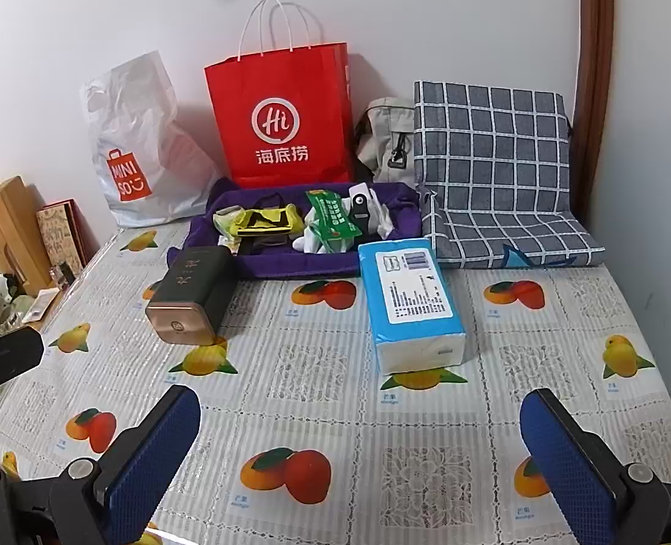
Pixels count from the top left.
Distance of point (389, 48) from the lens, in centimeters? Number only. Answer: 61.7
Looking at this photo, would you say point (450, 100) is nearer to the camera than point (350, 65)? Answer: Yes
What's the depth to point (152, 165), in centimeters? Number only. Answer: 57.7
Estimate the camera's range to point (397, 400). Report lengths in centimeters. Number only. Answer: 35.2
What's the depth of point (433, 355) in this frame, in centimeters? Number only. Answer: 36.2
